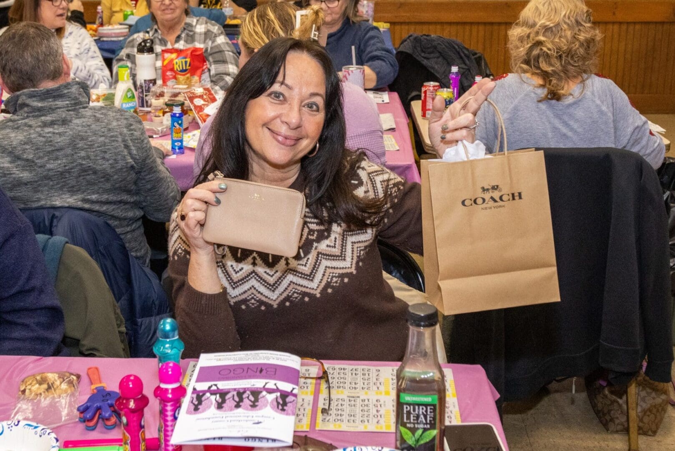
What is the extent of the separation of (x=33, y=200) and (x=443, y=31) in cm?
499

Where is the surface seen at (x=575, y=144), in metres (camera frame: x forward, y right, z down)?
(2.39, 0.77, -0.26)

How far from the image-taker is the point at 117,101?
3193 millimetres

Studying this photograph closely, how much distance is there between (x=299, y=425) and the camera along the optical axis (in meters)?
1.22

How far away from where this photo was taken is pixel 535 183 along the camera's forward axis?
1.33 metres

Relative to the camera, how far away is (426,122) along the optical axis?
3240 mm

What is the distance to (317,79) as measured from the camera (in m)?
1.57

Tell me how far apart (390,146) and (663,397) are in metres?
1.28

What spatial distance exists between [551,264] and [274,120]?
0.63m

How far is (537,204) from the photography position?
1340mm

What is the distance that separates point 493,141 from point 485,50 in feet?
14.4

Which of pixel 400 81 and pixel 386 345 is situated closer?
pixel 386 345

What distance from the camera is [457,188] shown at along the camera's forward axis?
1312 millimetres

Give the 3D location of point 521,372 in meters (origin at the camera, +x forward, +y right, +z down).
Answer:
(2.06, 0.51, 0.41)

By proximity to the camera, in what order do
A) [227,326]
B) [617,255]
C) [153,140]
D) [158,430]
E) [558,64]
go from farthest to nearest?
[153,140] → [558,64] → [617,255] → [227,326] → [158,430]

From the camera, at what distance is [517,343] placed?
6.70 ft

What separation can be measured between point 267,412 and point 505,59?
20.2 ft

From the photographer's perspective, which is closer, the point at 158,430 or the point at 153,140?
the point at 158,430

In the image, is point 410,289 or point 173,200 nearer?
point 410,289

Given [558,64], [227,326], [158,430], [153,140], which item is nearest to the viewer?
[158,430]

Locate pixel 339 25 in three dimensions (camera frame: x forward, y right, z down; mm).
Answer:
(4043, 11, -1086)

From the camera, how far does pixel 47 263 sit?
5.37ft

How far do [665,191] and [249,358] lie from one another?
2.14m
